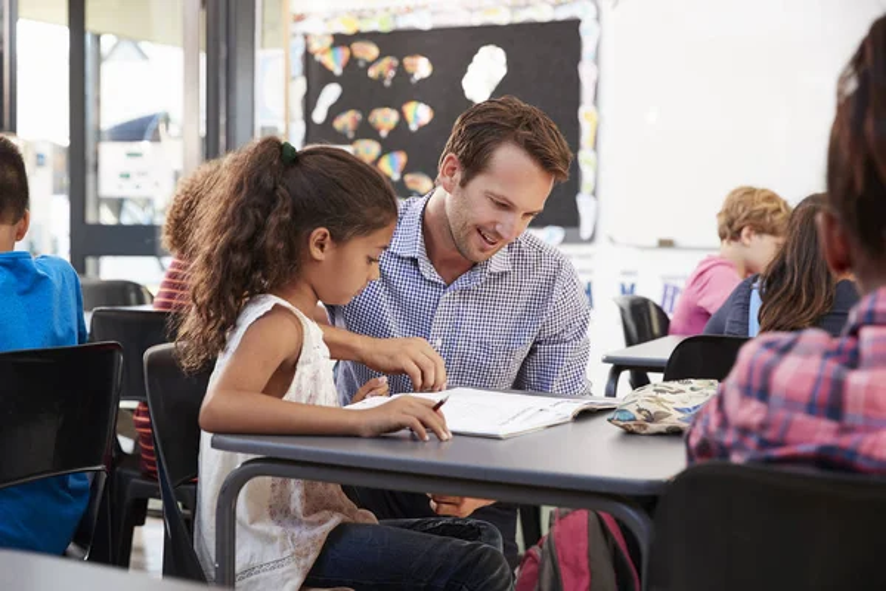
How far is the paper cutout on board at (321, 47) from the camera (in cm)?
616.0
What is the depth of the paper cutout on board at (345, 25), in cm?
610.2
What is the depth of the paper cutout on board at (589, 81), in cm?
552.0
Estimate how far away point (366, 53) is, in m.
6.08
